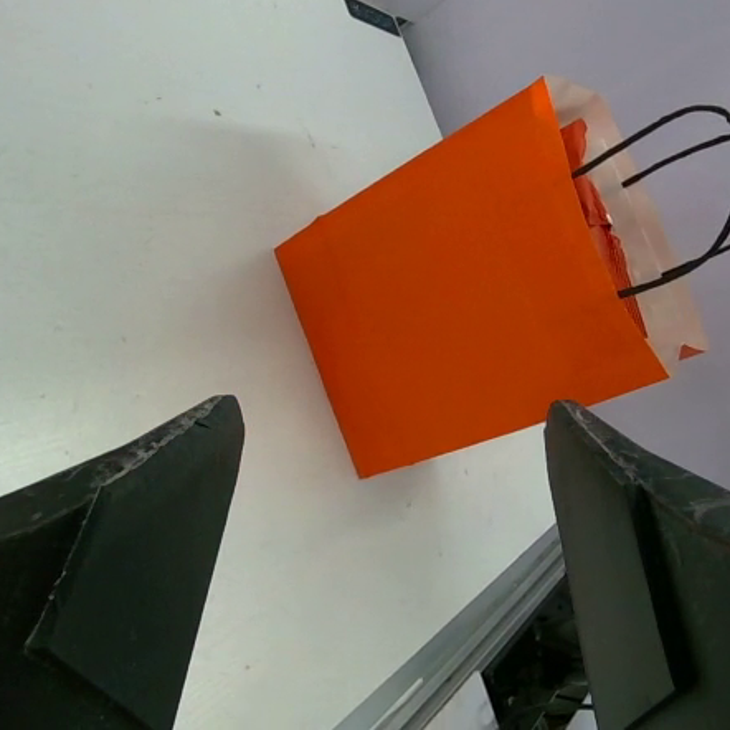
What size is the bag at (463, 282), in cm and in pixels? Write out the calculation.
Physical size ≈ 28.8 cm
Endpoints: (309, 341), (653, 210)
Apparent size = √((653 − 309)² + (341 − 210)²) = 368 px
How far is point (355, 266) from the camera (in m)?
0.50
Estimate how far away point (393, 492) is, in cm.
56.2
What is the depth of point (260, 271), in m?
0.53
